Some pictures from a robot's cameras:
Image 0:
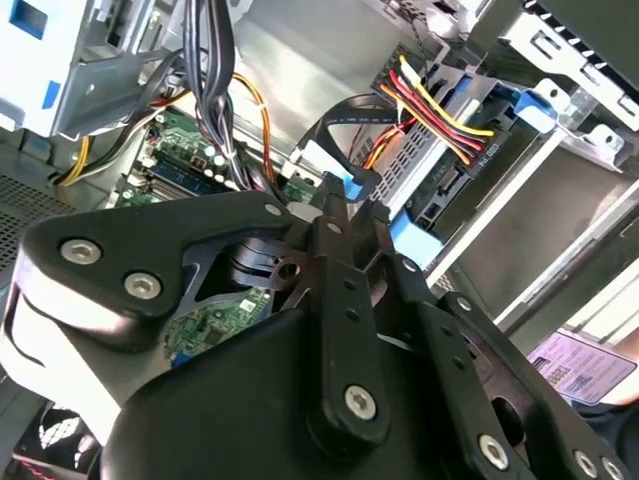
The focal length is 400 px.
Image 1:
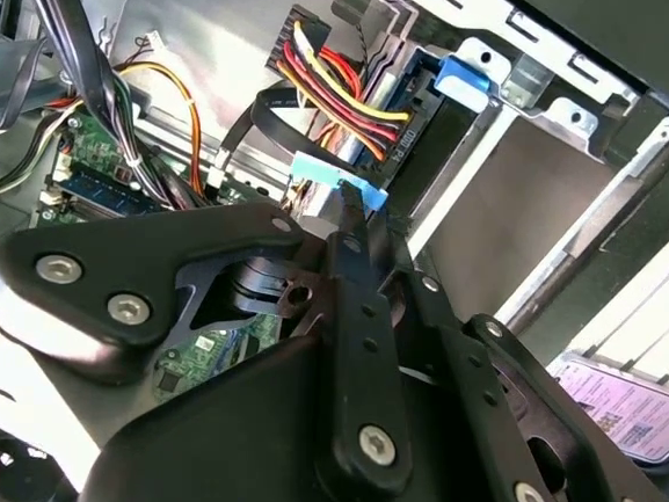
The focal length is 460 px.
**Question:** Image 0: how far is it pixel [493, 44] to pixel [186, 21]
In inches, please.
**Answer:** 5 inches

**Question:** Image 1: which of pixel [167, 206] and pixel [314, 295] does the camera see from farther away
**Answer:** pixel [167, 206]

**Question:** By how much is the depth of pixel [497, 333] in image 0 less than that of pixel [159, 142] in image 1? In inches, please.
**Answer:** 8 inches

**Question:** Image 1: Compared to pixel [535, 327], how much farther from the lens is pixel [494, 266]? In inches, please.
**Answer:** 3 inches

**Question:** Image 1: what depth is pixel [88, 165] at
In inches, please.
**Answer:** 12 inches

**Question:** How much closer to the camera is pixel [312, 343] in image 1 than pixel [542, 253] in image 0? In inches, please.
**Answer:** 6 inches

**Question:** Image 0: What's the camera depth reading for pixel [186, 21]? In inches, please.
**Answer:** 7 inches

